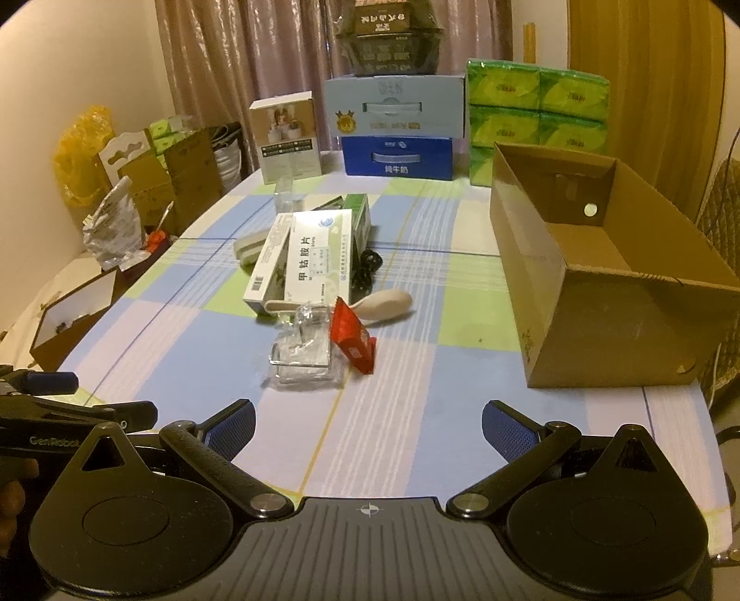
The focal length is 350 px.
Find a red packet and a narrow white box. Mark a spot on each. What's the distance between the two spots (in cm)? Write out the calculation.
Red packet: at (353, 335), depth ≈ 29.2 cm
Narrow white box: at (268, 267), depth ≈ 36.9 cm
Difference across the image ≈ 12.0 cm
Depth difference = 36.9 − 29.2 = 7.7 cm
Distance = √(difference across the image² + depth difference²) = √(12.0² + 7.7²) = 14.3 cm
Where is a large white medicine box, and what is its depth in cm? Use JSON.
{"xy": [319, 257], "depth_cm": 36.8}
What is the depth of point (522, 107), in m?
0.477
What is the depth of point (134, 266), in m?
0.953
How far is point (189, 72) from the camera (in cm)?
138.7
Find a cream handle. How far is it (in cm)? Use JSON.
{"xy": [384, 303], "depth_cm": 34.6}
